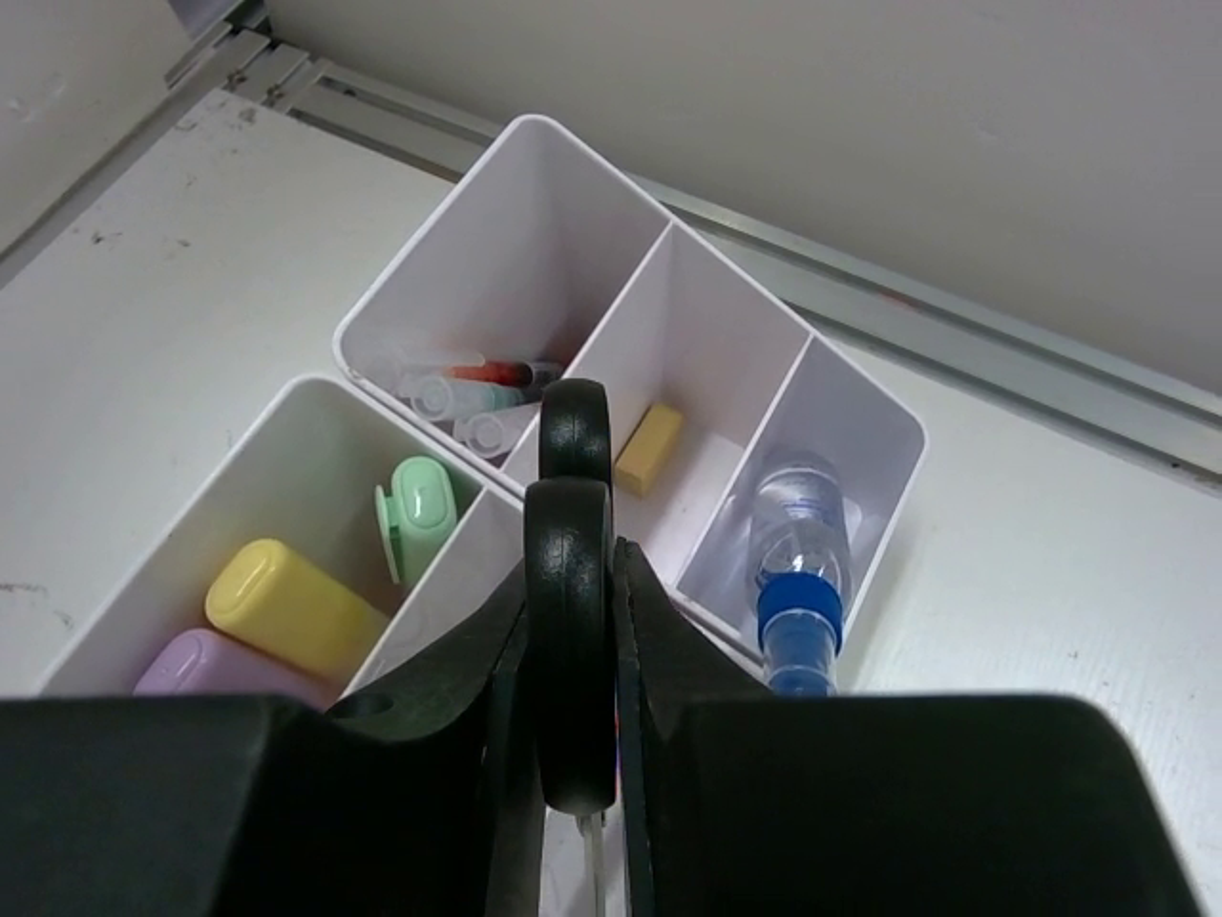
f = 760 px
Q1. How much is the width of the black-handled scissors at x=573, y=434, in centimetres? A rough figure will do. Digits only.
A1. 1

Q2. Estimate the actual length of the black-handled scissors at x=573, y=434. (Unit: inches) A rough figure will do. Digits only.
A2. 2

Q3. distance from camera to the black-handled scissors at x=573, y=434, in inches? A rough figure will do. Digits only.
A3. 4

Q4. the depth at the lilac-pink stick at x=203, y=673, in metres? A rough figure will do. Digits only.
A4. 0.17

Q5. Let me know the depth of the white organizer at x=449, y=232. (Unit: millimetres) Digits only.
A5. 203

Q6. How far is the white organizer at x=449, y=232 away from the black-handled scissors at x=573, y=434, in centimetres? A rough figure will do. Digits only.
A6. 12

